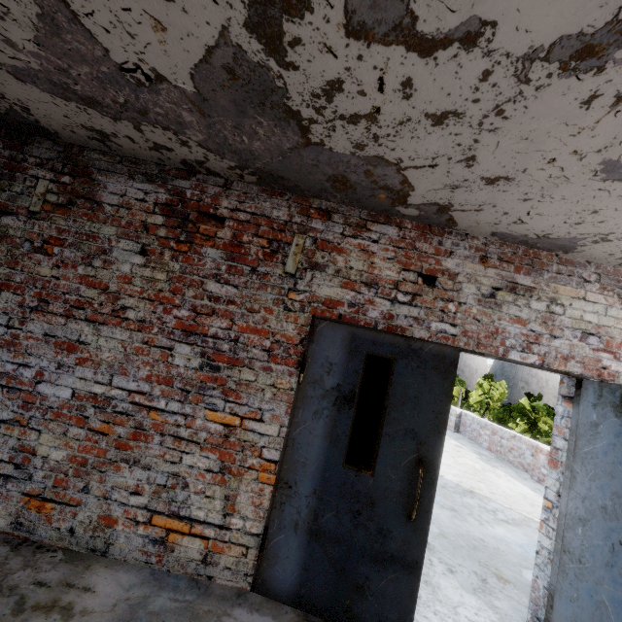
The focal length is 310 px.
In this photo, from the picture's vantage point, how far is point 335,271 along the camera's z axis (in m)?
2.68

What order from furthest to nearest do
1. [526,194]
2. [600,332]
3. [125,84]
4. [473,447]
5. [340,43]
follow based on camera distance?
[473,447], [600,332], [526,194], [125,84], [340,43]

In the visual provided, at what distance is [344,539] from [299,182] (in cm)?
280

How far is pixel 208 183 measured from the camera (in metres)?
2.73

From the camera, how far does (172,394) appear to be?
2543mm

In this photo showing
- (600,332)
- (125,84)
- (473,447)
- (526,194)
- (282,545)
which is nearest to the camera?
(125,84)

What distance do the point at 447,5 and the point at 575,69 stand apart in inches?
22.5

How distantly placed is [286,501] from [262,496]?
191mm

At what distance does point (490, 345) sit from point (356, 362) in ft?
3.83

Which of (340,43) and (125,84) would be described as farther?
(125,84)

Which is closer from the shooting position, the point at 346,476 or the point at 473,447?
the point at 346,476

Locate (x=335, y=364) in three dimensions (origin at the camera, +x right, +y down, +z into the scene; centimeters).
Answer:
(20, 44, 254)

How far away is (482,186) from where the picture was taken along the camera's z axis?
2.04 meters

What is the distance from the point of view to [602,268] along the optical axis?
273cm

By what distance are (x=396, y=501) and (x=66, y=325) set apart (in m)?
2.98

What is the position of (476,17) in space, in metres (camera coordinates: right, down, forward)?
(0.59, -1.04, 1.10)

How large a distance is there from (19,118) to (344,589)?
4465mm

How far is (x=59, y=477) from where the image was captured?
246 centimetres

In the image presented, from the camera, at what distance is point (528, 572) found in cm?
350

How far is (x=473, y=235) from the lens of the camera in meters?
2.74

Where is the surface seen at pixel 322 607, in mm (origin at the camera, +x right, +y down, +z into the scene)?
(83, 2204, 2309)

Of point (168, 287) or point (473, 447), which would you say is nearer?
point (168, 287)

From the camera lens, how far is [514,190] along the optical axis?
2.00 metres
